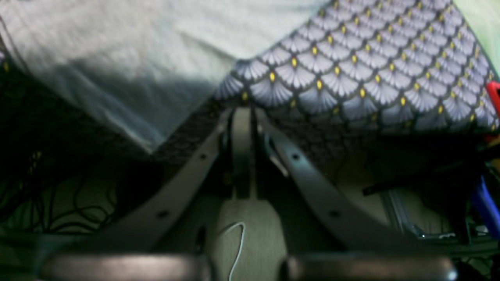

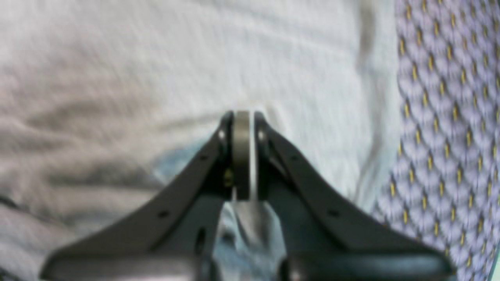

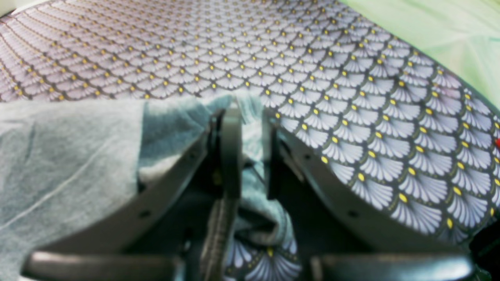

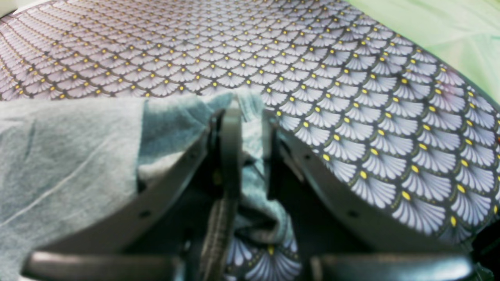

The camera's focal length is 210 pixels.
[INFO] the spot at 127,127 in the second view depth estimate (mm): 160
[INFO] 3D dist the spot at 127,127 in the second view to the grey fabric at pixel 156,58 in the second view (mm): 58
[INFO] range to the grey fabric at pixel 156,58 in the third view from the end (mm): 167
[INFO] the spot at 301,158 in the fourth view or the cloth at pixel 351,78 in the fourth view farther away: cloth at pixel 351,78 in the fourth view
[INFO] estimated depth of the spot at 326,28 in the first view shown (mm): 209
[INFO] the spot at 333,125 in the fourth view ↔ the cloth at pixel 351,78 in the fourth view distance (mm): 85
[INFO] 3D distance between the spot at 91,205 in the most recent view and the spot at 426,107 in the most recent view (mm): 288
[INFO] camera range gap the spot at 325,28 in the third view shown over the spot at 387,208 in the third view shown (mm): 185
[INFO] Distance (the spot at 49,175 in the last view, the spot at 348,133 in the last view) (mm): 225
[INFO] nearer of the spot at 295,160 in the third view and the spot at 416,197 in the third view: spot at 295,160 in the third view
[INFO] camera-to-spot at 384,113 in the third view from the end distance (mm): 210
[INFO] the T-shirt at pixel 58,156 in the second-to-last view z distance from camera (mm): 143
